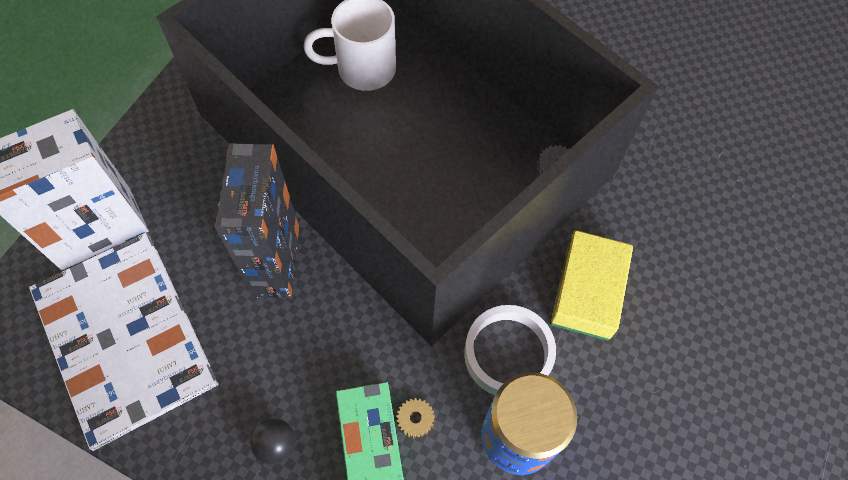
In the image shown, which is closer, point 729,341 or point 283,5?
point 729,341

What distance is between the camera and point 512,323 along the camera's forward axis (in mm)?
776

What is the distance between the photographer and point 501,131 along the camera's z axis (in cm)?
87.6

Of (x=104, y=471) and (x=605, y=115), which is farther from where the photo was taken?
(x=104, y=471)

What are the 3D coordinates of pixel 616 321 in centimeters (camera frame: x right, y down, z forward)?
(19.5, 8.3, 73.9)

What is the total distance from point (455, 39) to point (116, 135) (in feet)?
1.392

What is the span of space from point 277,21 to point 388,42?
13.2 centimetres

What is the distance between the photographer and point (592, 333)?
76.2 cm

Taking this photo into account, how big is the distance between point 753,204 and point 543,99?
271 millimetres

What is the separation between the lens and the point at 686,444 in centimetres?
72.5

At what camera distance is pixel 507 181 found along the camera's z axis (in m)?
0.846

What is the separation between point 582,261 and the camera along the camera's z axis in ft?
2.517

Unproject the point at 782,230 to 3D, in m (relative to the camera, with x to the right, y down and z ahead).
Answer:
(0.407, -0.011, 0.828)

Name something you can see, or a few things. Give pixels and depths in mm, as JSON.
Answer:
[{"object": "sponge", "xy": [592, 285], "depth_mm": 756}, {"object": "box", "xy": [65, 191], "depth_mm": 692}]

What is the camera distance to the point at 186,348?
74.8 centimetres

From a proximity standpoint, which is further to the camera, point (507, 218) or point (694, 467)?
point (694, 467)

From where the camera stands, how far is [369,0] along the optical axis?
85.4 cm

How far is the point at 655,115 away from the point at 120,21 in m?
1.345
